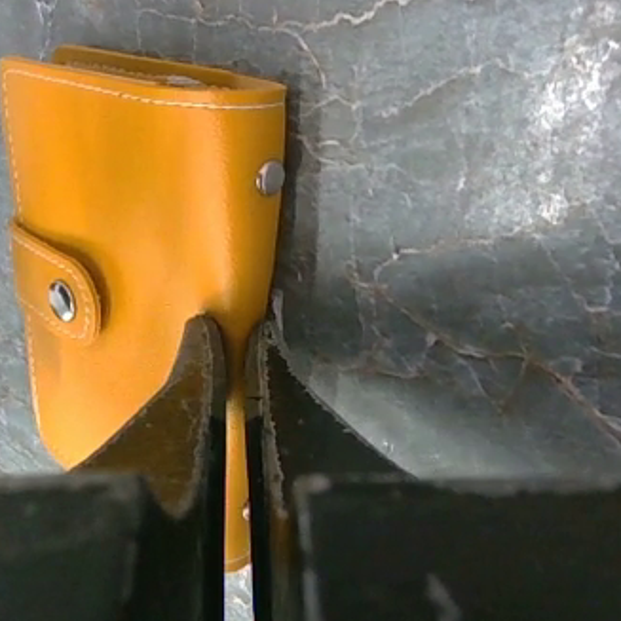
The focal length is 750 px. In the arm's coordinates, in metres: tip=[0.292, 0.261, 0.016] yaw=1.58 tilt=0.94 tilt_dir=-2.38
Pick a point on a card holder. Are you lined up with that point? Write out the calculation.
Card holder: at (149, 230)
Where the gripper would land, going straight down: (268, 325)
Gap right in the image ≈ -0.015 m
Gap up in the image ≈ 0.021 m
Image right, in the arm's axes = (cos(yaw), sin(yaw)) = (cos(1.58), sin(1.58)) = (-0.009, 1.000)
Image up, in the arm's axes = (-sin(yaw), cos(yaw)) = (-1.000, -0.009)
Move = gap right · image right + gap up · image up = -0.015 · (-0.009, 1.000) + 0.021 · (-1.000, -0.009) = (-0.021, -0.015) m
Goal = tip + move = (0.292, 0.261) + (-0.021, -0.015) = (0.271, 0.246) m
Distance to move = √((-0.021)² + (-0.015)²) = 0.026 m
Lined up (within 0.02 m)? 0.026 ≥ 0.02, so no
